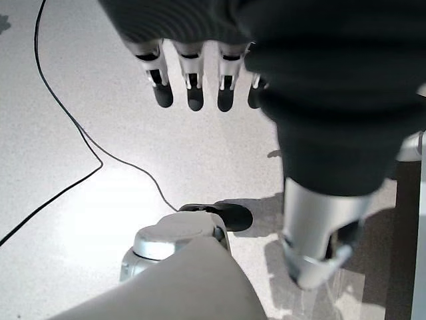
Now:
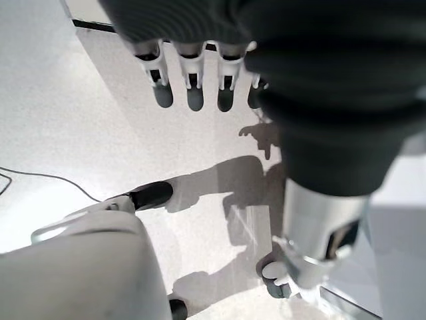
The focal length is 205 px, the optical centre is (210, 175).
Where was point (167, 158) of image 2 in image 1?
[255, 181]
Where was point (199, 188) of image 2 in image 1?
[284, 226]
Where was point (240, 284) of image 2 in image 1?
out of view
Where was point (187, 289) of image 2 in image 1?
out of view
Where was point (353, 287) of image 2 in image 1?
out of view
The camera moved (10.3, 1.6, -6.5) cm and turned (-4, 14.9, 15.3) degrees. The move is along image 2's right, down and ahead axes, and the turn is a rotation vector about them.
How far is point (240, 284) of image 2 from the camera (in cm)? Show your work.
Same point in image 1: out of view, so can't triangulate
Depth ≈ 61.0 cm
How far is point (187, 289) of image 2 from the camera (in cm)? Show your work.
Same point in image 1: out of view, so can't triangulate
Depth ≈ 58.2 cm
